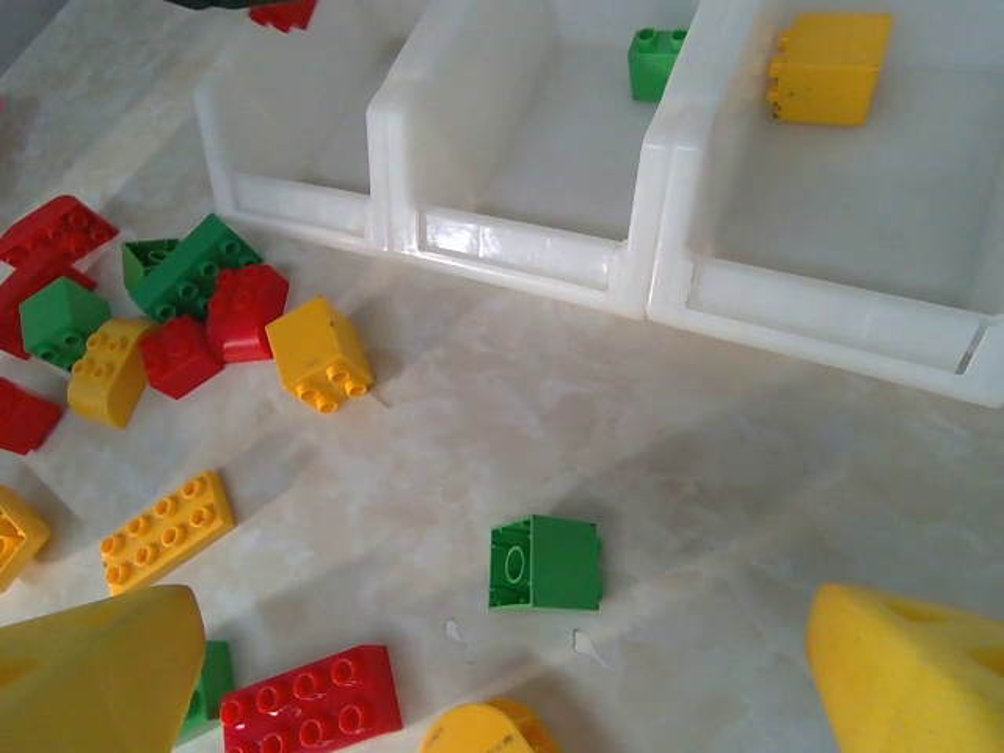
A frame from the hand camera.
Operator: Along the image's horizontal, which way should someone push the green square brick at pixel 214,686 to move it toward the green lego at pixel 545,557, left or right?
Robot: Right
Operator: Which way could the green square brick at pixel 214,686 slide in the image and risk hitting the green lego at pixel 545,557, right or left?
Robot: Right
